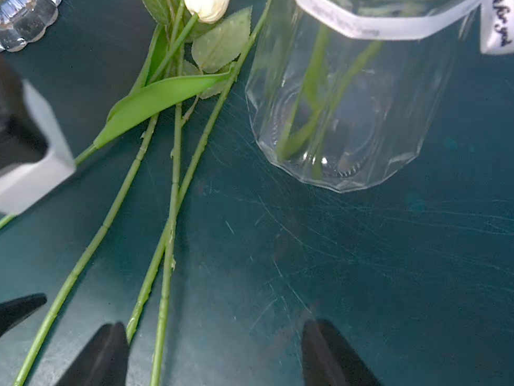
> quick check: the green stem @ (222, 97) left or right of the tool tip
right
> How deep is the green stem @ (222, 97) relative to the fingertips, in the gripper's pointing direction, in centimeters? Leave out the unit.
20
